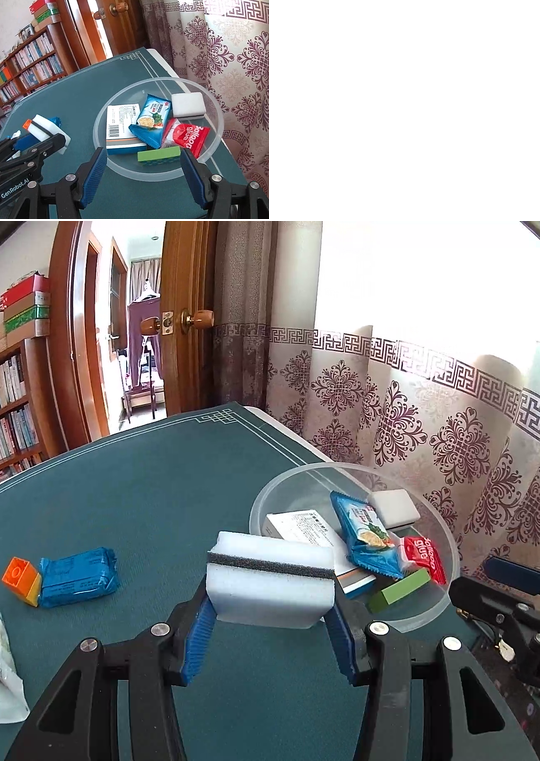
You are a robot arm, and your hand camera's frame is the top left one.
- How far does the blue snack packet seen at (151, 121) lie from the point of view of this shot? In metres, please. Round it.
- approx. 0.22 metres
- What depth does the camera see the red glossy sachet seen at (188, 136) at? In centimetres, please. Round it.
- approx. 19 centimetres
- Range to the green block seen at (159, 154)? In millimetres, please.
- approx. 183 millimetres
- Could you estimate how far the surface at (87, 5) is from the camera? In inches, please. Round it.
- approx. 71 inches
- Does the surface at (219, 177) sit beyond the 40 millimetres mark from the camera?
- yes
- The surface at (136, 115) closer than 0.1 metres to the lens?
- no
